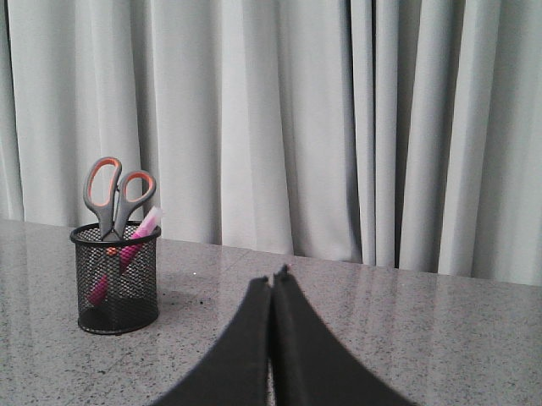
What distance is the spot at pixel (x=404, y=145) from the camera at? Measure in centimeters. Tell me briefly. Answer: The distance from the camera to the spot at pixel (x=404, y=145) is 65.8 centimeters.
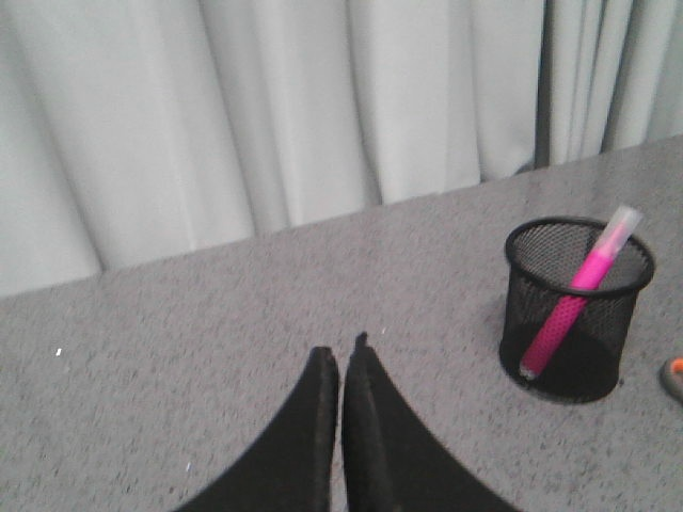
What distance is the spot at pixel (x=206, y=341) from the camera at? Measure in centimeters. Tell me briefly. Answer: The distance from the camera to the spot at pixel (x=206, y=341) is 43.8 centimeters.
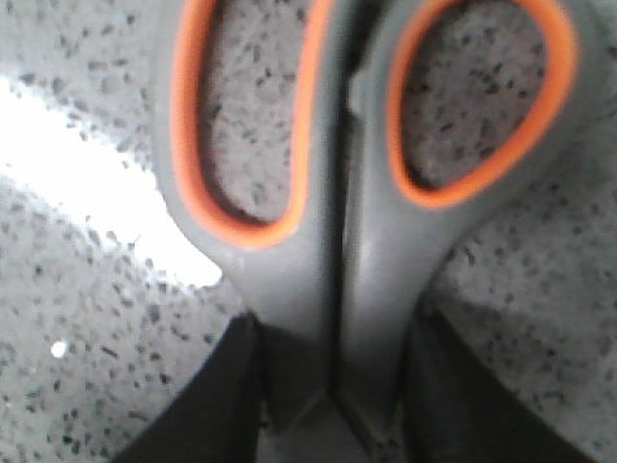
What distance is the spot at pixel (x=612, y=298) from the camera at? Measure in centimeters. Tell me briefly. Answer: The distance from the camera to the spot at pixel (x=612, y=298) is 12.5 centimeters.
